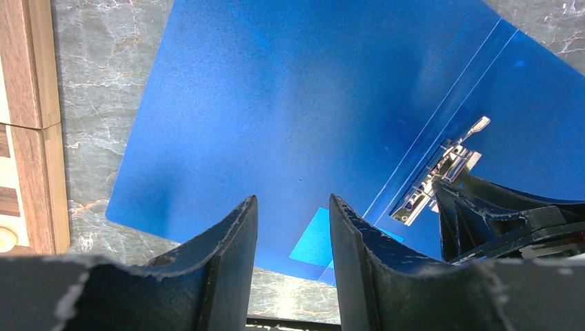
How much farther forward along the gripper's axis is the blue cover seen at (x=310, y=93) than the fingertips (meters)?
approx. 0.137 m
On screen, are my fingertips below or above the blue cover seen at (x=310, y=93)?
below
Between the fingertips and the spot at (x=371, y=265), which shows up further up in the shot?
the fingertips
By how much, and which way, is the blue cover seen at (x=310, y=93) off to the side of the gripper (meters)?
0.014 m right
